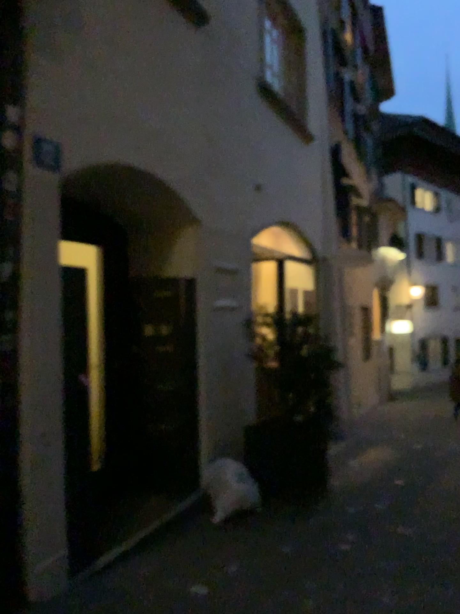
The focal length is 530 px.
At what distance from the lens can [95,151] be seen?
295 cm

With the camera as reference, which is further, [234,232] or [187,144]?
[234,232]

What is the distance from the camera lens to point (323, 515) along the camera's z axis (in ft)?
12.8

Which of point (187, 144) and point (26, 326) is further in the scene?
point (187, 144)

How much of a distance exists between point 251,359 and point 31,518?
2502 millimetres

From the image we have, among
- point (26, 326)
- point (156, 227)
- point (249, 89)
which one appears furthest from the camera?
point (249, 89)

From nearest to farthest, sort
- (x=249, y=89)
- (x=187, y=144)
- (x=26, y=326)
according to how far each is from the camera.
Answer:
(x=26, y=326), (x=187, y=144), (x=249, y=89)

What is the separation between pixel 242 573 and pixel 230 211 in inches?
111

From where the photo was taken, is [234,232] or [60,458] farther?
[234,232]

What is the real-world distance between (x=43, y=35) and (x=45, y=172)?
0.69 meters

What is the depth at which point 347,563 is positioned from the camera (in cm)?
308

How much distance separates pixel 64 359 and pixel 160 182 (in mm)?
1510

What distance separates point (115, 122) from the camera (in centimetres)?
311

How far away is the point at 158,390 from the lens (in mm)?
4109

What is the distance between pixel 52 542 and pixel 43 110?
2.12 meters

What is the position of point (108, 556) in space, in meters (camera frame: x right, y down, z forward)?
(-0.70, 1.47, 3.02)

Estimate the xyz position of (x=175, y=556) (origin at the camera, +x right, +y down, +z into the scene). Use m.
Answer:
(-0.32, 1.51, 3.10)

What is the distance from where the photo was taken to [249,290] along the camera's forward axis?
4.72 m

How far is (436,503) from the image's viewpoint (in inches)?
168

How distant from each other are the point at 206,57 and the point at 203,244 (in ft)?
4.86

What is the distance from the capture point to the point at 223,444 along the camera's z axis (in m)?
4.40

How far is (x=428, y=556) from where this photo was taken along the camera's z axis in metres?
3.25

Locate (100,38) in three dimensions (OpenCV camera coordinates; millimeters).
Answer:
(-733, -1494, 3006)
